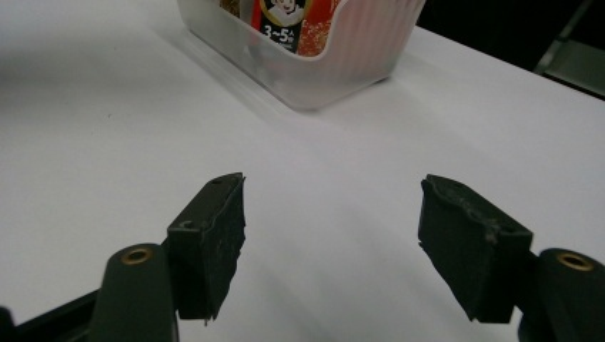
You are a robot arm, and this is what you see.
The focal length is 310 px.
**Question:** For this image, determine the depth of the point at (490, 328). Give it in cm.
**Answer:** 14.7 centimetres

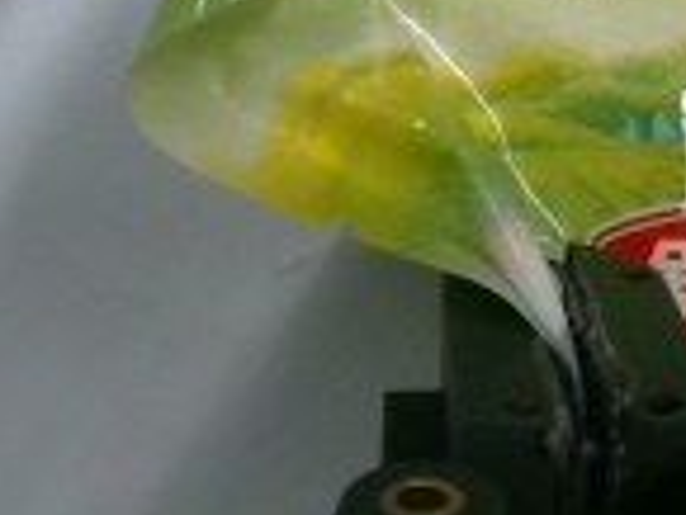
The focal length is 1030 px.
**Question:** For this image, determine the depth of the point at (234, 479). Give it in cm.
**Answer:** 12.8 centimetres

